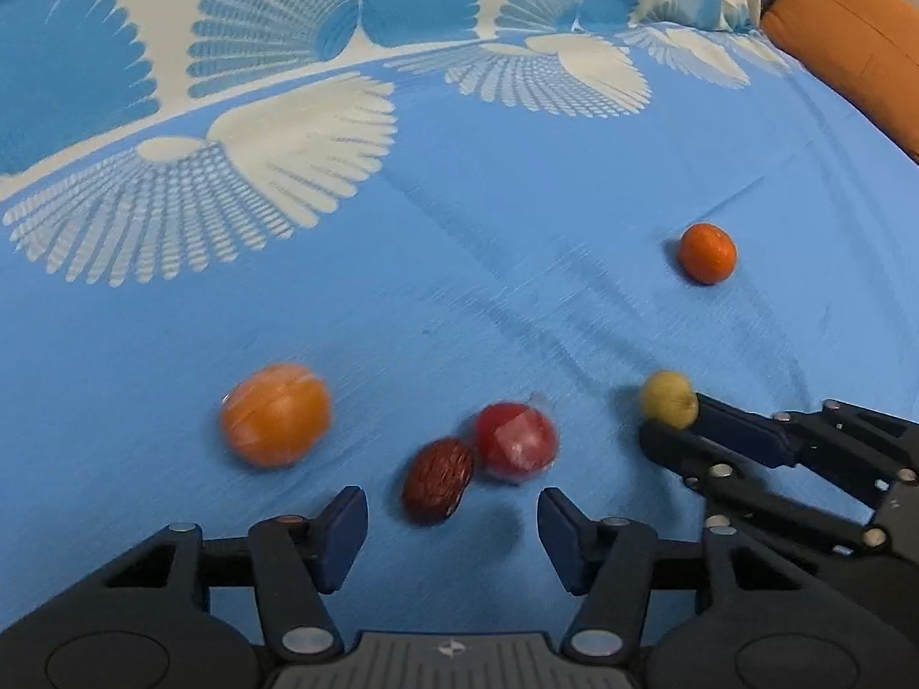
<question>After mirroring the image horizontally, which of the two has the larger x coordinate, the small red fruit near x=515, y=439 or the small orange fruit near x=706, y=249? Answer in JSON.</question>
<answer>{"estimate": "the small red fruit"}</answer>
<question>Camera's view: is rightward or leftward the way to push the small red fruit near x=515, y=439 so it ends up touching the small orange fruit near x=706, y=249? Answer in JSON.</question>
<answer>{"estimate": "rightward"}</answer>
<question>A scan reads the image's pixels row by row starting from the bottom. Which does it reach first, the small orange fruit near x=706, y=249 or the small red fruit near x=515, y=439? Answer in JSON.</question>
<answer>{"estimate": "the small red fruit"}</answer>
